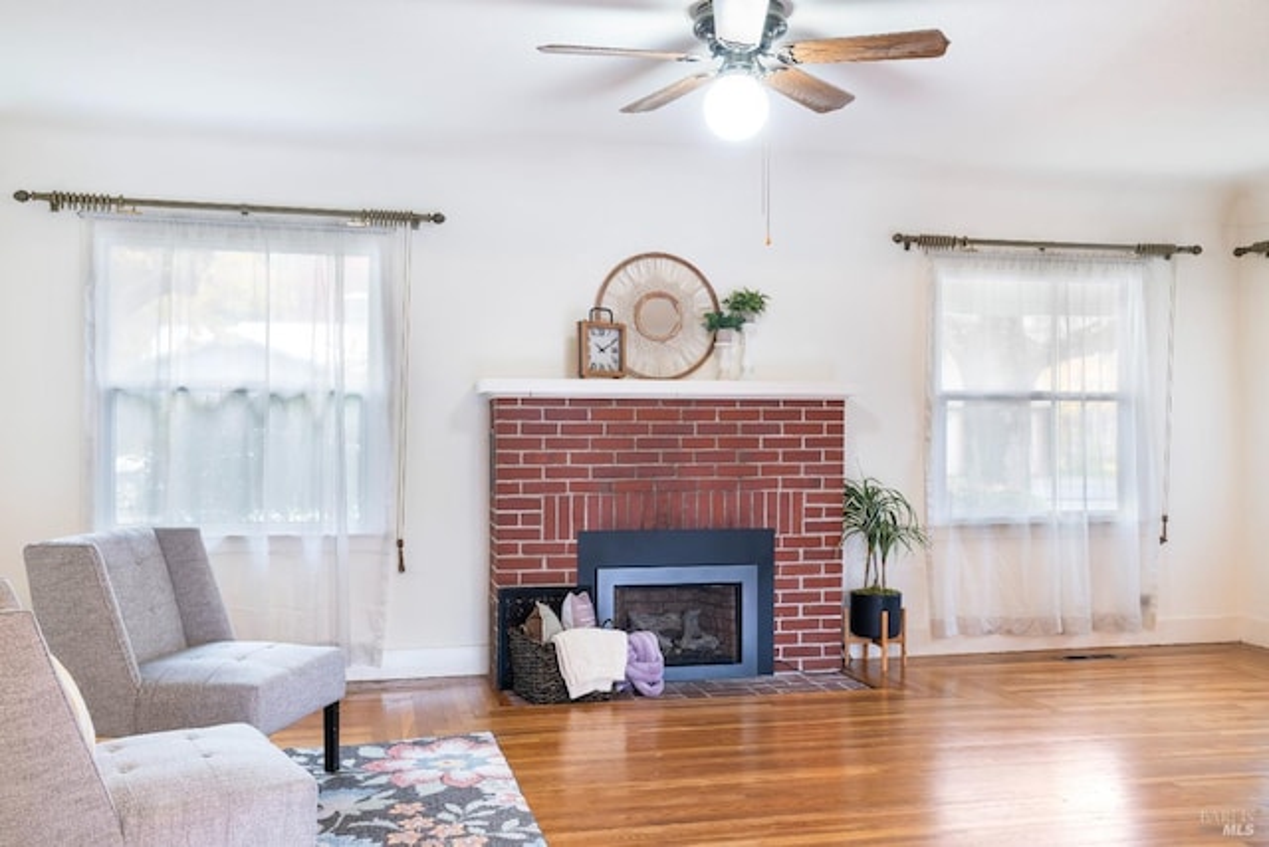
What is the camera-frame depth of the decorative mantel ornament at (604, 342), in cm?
507.4
